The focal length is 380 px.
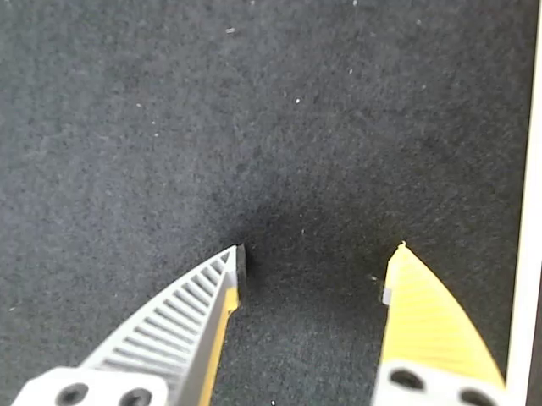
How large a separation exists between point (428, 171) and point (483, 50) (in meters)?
0.046

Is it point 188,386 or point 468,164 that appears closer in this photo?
point 188,386

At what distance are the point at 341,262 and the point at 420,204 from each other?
0.123 feet

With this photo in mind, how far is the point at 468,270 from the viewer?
14.8cm

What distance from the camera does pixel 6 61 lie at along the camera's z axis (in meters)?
0.154

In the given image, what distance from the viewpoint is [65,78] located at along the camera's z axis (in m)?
0.153

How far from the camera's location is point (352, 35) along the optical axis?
5.44 inches

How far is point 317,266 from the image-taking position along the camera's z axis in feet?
0.507

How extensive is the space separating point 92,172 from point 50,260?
0.044m

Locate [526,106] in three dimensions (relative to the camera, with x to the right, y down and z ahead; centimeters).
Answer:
(9.2, -3.6, 13.7)

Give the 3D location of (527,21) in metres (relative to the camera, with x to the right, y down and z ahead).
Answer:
(0.089, -0.064, 0.132)

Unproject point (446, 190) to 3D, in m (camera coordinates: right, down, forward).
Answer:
(0.066, -0.006, 0.144)

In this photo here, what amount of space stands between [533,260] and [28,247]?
0.672ft

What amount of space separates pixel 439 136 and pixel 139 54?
118 millimetres

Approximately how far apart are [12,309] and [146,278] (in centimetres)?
6.6

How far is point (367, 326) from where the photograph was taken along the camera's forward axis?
15.6cm

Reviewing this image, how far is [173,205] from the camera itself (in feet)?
0.515

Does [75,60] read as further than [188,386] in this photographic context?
Yes

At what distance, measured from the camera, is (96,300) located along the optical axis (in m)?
0.167

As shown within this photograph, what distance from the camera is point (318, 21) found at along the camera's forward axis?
0.138 m
